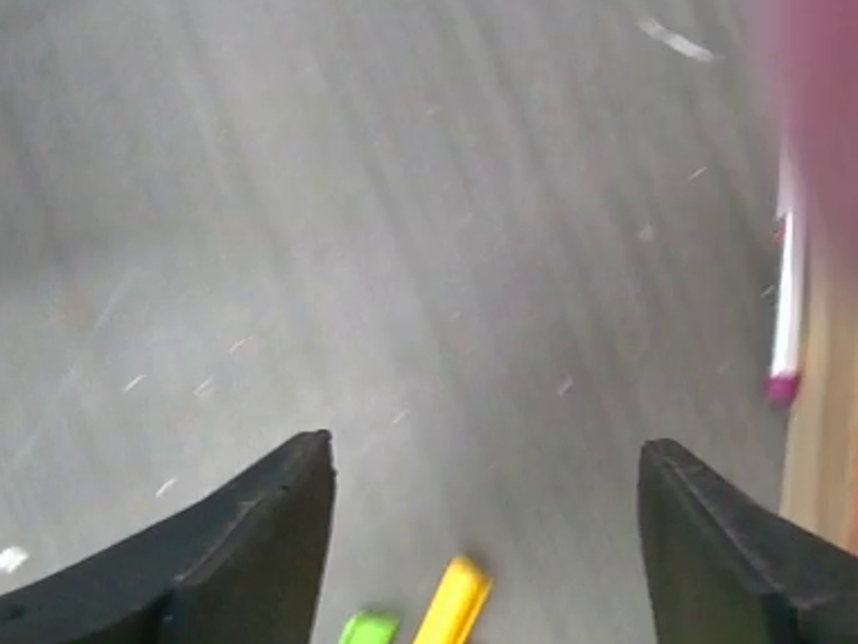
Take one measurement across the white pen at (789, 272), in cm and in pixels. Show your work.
True size ≈ 6.9 cm
Edges: (781, 405), (796, 182)
Apparent size = √((796 - 781)² + (405 - 182)²) = 224 px
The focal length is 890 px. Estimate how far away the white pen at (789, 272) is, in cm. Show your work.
Depth = focal length · true size / apparent size = 890 · 6.9 / 224 = 27.4 cm
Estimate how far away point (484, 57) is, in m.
0.28
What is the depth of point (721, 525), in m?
0.10
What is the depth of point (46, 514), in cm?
28.4
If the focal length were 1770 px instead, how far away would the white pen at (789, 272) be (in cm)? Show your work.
Depth = focal length · true size / apparent size = 1770 · 6.9 / 224 = 54.5 cm
